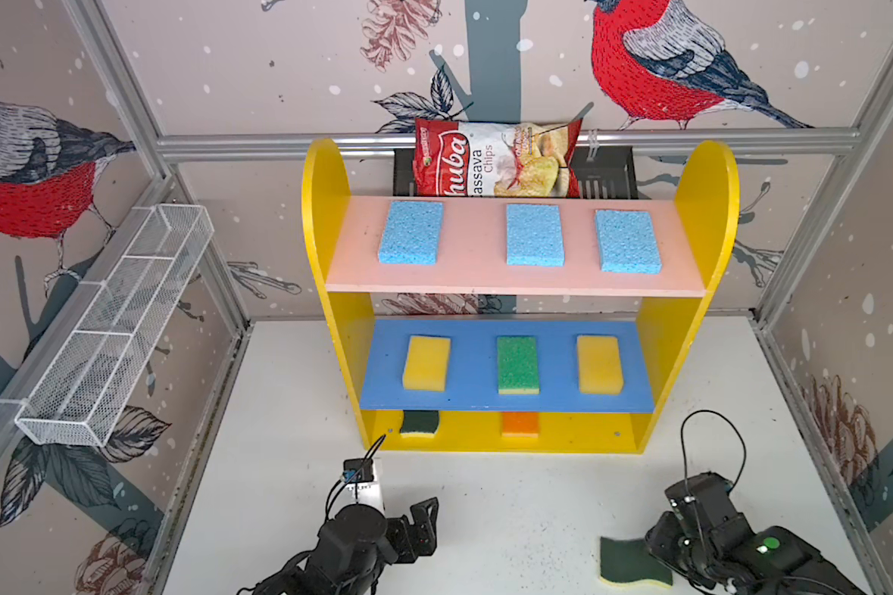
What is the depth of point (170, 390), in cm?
102.2
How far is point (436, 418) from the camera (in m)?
1.03
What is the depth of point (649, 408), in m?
0.91
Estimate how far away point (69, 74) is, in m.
0.78
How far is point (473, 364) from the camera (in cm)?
94.8
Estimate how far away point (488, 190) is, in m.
0.89
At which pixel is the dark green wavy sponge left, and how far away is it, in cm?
(413, 420), 102.7 cm
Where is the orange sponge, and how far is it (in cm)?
(515, 424), 102.5 cm
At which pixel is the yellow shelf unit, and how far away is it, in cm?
(475, 325), 127.1 cm
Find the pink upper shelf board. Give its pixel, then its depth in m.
(473, 259), 0.740 m
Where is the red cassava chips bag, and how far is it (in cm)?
(451, 158), 88.1 cm
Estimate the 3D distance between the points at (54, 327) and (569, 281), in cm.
68.0
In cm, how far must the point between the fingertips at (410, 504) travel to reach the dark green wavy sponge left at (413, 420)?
24.2
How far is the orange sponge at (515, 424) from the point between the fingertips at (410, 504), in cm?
29.3
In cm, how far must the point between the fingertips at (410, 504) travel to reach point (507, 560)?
19.8
